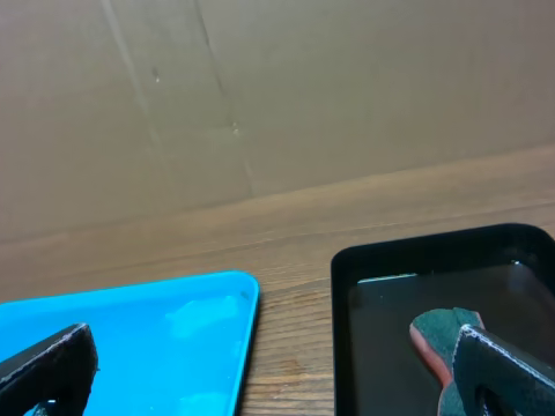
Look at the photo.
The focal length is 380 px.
After a 9.4 cm push forward along its pointing axis, is the end effector still shy of the tray seen at (498,270)?
a: Yes b: No
Answer:
a
Left or right of the gripper: the tray seen at (498,270)?
a: right b: left
Answer:
a
